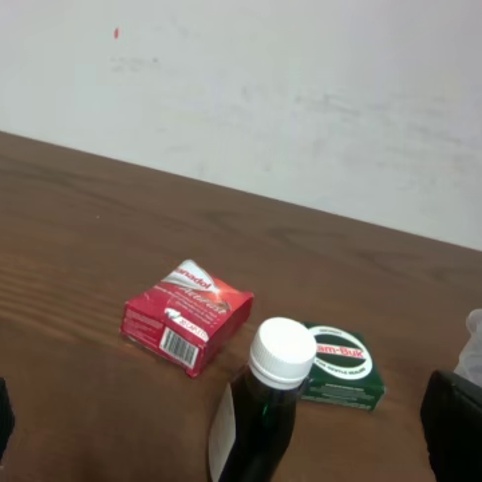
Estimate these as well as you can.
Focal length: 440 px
<question>What's the red box's width? Roughly is fine.</question>
<answer>0.07 m</answer>
<question>Which of these two is further from the camera: the white cap, the green packet?</question>
<answer>The green packet</answer>
<question>What's the range from the camera to the red box? Roughly is fine.</question>
<answer>0.32 m</answer>
